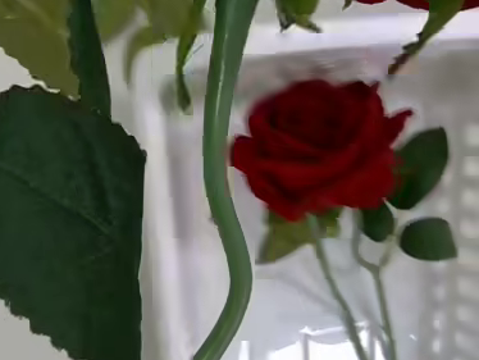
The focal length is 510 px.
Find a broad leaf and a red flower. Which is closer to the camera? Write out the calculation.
Broad leaf: pixel (425, 238), depth ≈ 41.1 cm
Red flower: pixel (325, 130), depth ≈ 33.6 cm
Depths: 33.6 < 41.1
Closer to the camera: red flower
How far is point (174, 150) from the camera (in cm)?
37.0
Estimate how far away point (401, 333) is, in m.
0.44
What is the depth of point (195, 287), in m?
0.40
